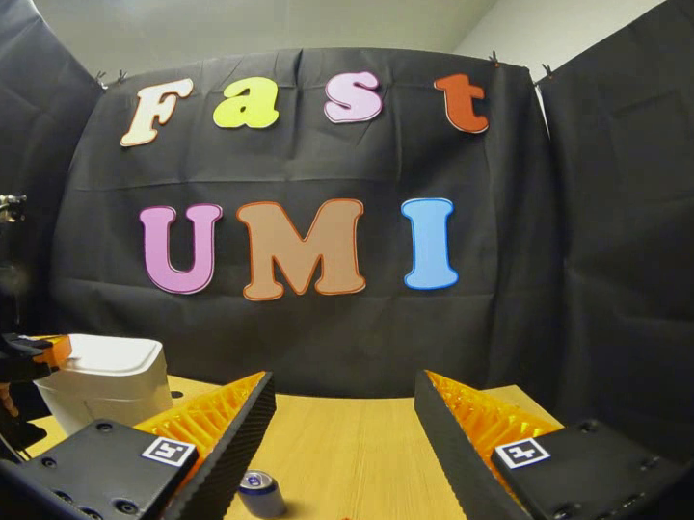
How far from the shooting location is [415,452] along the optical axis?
0.497 m

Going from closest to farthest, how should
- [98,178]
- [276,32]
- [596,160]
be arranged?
[596,160]
[98,178]
[276,32]

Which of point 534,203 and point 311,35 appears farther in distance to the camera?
point 311,35

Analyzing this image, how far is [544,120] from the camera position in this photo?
939 mm

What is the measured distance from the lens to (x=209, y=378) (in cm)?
82.1

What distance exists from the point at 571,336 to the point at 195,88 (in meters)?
1.599

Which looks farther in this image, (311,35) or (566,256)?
(311,35)

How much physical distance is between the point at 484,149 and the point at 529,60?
3.034 ft

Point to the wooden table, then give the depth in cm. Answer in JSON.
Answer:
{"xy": [360, 452], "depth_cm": 51.1}

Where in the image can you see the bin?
(105, 384)

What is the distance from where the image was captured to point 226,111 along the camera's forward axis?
3.005 feet

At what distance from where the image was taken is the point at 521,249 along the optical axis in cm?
83.1

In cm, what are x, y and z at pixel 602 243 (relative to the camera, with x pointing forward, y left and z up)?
(67.0, -71.4, 5.5)

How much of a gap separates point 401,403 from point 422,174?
722 mm

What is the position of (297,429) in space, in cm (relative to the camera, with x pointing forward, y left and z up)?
(60.2, 10.8, -42.4)

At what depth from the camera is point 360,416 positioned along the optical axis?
2.185 ft

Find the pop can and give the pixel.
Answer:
[262,493]

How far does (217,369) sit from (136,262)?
449mm

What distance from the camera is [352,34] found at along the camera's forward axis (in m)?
1.770

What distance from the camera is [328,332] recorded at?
815mm
